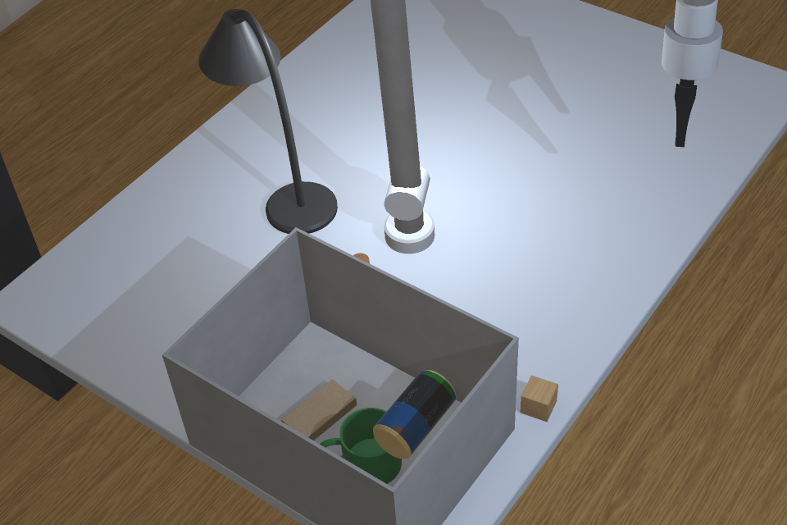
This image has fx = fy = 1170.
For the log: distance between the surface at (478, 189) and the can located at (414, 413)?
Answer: roughly 0.63 metres
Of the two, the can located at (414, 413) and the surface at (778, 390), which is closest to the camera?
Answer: the can located at (414, 413)
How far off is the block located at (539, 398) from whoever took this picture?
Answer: roughly 1.77 metres
